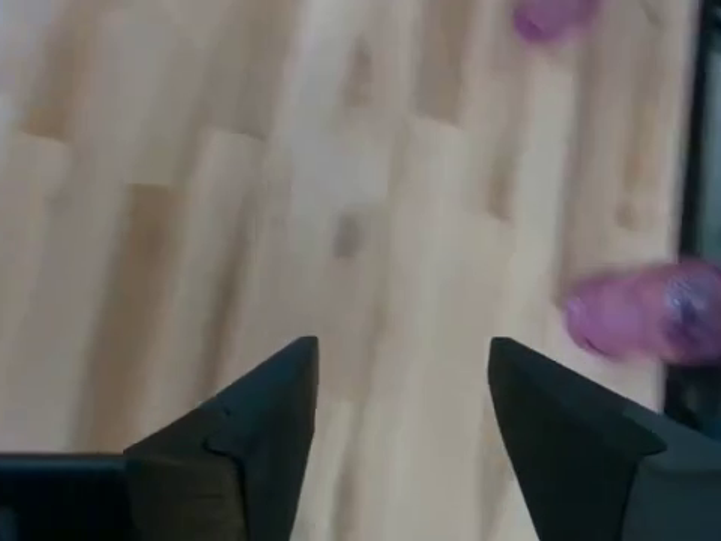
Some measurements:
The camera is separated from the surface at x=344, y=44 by 361 mm.
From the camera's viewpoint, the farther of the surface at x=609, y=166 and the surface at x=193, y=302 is the surface at x=609, y=166.
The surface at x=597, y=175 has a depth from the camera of 374 mm.
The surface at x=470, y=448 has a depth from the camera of 336 mm.
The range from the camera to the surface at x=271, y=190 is 341 mm.
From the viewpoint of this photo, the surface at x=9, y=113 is 325 mm away.
